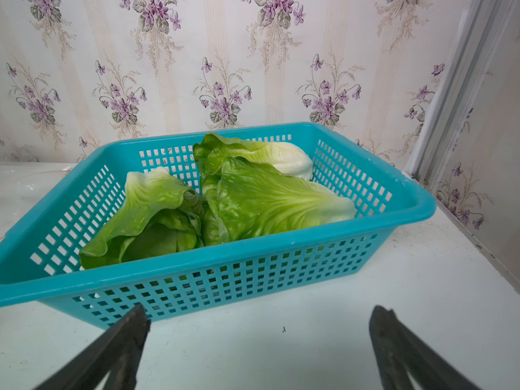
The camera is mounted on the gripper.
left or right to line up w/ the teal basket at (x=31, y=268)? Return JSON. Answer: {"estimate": "left"}
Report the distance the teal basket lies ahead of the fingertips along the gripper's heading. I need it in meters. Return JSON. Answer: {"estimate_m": 0.067}
